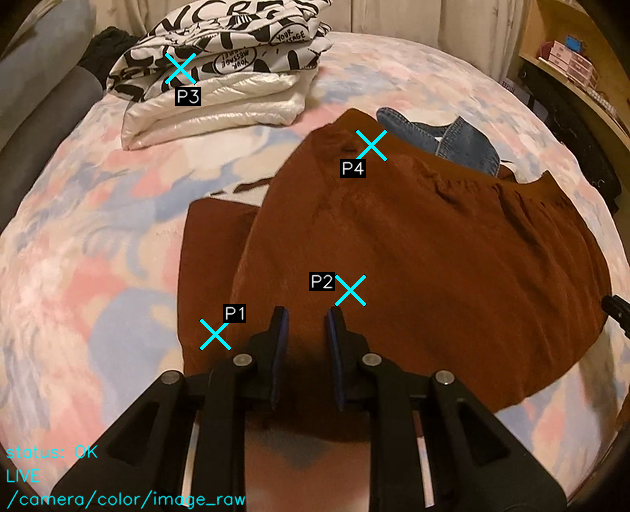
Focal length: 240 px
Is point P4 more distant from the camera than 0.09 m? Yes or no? yes
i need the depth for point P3 0.228 m, roughly.
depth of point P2 Estimated at 0.135 m.
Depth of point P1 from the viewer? Looks like 0.134 m.
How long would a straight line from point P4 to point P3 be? About 0.278 m apart.
